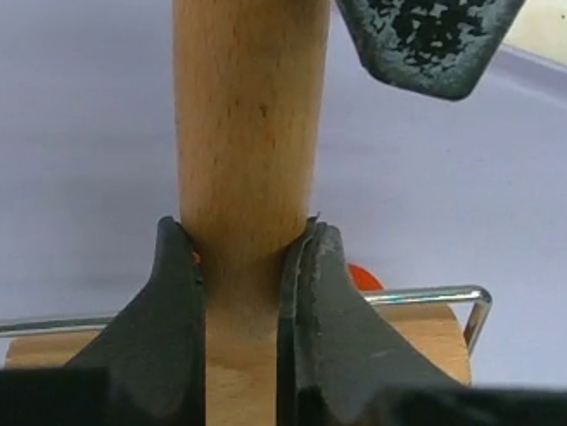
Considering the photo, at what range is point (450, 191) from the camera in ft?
0.865

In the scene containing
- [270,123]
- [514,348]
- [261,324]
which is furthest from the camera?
[514,348]

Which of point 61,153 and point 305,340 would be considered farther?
point 61,153

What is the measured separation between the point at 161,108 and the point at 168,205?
0.118 ft

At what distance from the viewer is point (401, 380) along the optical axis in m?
0.081

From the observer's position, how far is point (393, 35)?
0.079 metres

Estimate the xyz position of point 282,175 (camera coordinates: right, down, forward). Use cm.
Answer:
(0.0, -0.6, 12.4)

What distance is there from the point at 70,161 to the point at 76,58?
40 mm

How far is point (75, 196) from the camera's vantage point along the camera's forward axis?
0.864ft

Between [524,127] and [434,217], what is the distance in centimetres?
4.7

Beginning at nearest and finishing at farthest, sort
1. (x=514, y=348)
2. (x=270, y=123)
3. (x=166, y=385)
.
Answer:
(x=166, y=385)
(x=270, y=123)
(x=514, y=348)

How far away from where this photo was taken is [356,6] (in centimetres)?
7.7

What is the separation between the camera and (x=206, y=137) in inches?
4.73

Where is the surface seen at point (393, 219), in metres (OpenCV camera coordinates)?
(0.038, 0.002, 0.262)

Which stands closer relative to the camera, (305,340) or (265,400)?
(305,340)

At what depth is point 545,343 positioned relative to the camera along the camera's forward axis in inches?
10.01

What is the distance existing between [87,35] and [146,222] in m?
0.075

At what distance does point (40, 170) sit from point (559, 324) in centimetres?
18.7

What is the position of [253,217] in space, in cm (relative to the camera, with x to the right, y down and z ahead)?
(-0.5, 0.1, 12.8)

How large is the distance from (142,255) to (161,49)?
0.250 feet

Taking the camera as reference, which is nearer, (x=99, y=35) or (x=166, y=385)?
(x=166, y=385)

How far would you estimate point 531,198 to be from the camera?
263mm

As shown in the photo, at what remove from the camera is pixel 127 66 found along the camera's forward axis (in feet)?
0.890
